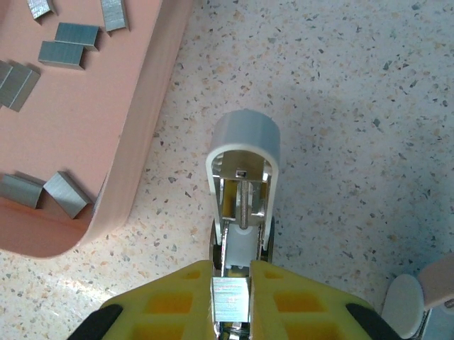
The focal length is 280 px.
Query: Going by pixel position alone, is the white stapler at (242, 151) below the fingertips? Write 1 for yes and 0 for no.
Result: 0.
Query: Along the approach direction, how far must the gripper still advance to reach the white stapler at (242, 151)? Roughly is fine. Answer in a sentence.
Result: The gripper's remaining advance to be level with the white stapler at (242, 151) is 0.01 m.
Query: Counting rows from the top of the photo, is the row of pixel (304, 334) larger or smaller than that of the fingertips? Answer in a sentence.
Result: The row number is larger for pixel (304, 334).
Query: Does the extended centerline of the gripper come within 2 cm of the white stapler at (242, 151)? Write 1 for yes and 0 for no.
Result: 0
